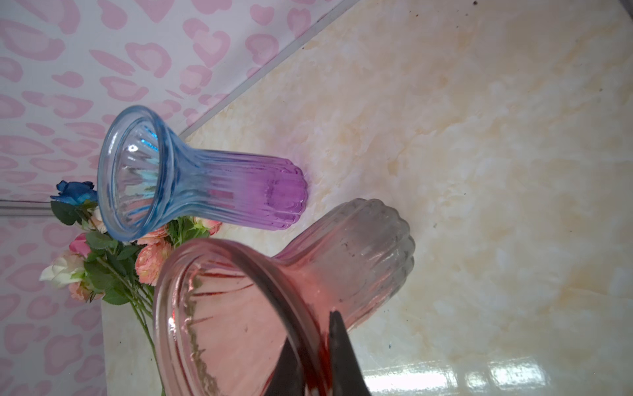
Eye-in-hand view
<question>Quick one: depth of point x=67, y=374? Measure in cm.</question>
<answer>That's 60.0 cm.</answer>
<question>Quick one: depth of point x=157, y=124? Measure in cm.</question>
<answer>That's 15.6 cm.</answer>
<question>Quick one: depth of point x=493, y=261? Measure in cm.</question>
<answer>That's 24.0 cm.</answer>
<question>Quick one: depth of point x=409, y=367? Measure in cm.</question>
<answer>That's 26.9 cm.</answer>
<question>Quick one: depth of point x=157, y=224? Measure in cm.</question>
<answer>That's 16.6 cm.</answer>
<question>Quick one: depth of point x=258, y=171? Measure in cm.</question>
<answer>That's 25.8 cm.</answer>
